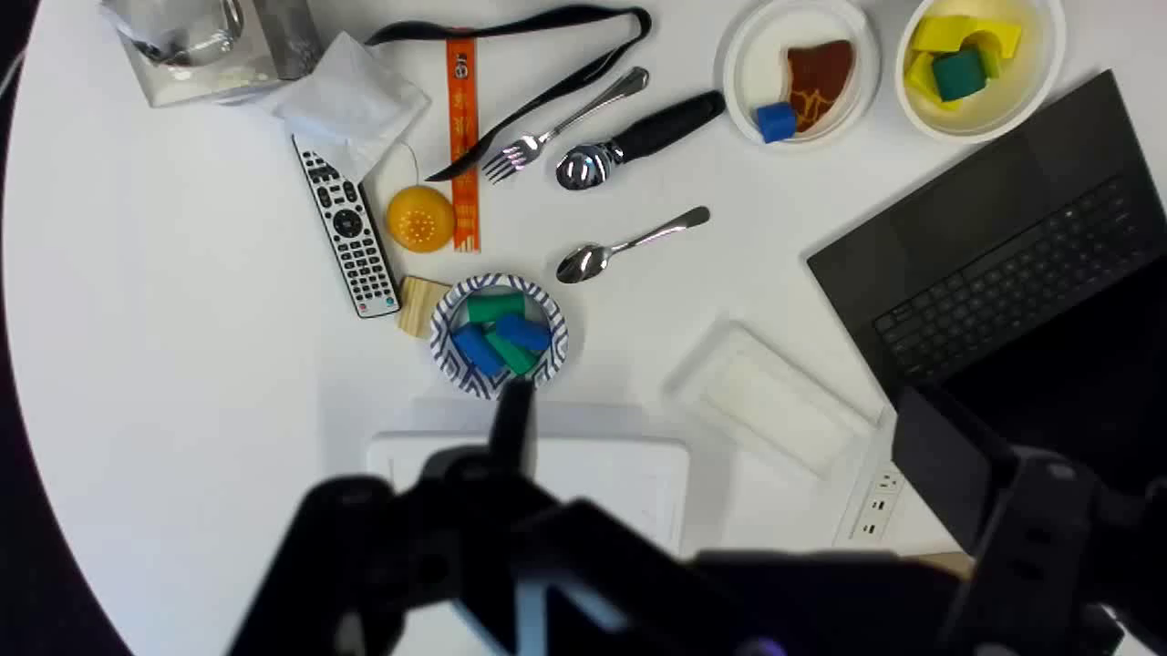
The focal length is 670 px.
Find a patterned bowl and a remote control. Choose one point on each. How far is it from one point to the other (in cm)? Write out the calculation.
Patterned bowl: pixel (442, 341), depth ≈ 75.6 cm
Remote control: pixel (346, 223), depth ≈ 69.3 cm
Gap in the image plane ≈ 15.0 cm
Depth gap = 75.6 − 69.3 = 6.3 cm
Straight-line distance = √(gap in the image plane² + depth gap²) = √(15.0² + 6.3²) = 16.3 cm
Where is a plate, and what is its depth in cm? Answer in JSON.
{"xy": [759, 64], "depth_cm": 65.9}
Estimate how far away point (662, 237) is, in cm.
72.8
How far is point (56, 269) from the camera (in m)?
0.729
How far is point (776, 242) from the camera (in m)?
0.732
